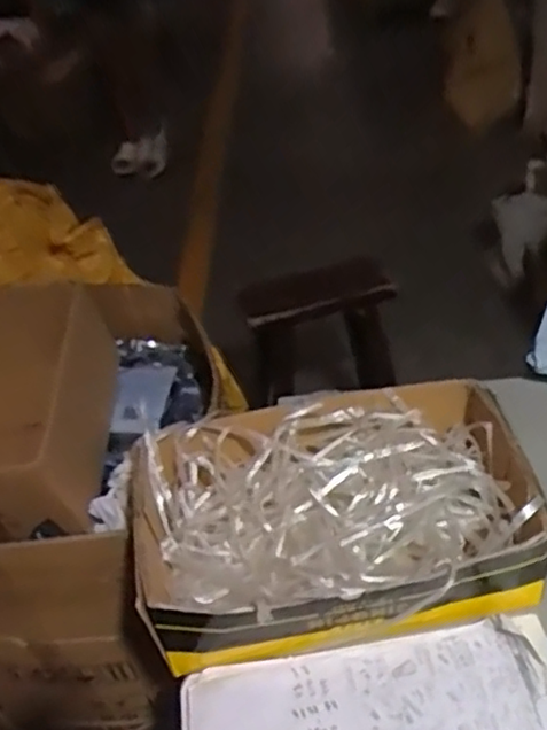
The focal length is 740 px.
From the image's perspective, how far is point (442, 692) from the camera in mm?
569

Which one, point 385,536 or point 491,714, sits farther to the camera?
point 385,536

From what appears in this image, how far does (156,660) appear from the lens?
86.5 centimetres

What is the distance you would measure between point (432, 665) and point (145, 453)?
0.332 metres

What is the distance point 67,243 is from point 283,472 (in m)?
1.049

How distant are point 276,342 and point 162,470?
0.964 meters

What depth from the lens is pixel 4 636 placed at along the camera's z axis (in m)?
0.874

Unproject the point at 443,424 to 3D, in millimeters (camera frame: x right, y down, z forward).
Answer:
(174, 61, 764)

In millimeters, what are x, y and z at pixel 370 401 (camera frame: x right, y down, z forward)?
(98, 39, 763)

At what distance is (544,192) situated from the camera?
2624 mm

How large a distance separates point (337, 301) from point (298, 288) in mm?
87

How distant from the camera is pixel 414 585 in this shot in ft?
1.880

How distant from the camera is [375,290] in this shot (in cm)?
167.7

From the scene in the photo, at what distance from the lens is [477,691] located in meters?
0.564

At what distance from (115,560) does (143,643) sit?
14.4 centimetres

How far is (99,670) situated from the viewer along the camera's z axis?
0.881m

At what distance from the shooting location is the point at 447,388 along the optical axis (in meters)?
0.759

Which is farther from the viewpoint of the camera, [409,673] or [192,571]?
[192,571]

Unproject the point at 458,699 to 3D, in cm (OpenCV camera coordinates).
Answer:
(15.1, 27.4, 56.1)

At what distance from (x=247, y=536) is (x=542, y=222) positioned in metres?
2.085

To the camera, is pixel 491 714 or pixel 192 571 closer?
pixel 491 714
